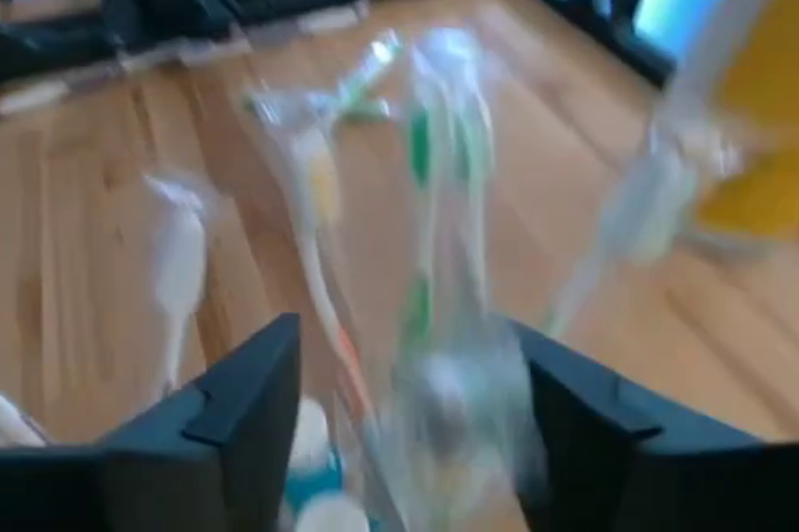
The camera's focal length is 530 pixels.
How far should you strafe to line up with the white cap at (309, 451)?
Roughly 0.023 metres left.

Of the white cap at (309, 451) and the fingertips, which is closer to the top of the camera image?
The fingertips are closer to the top edge than the white cap at (309, 451).

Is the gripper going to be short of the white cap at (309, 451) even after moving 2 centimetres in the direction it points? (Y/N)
Y

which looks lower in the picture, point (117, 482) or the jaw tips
Point (117, 482) is lower in the picture.

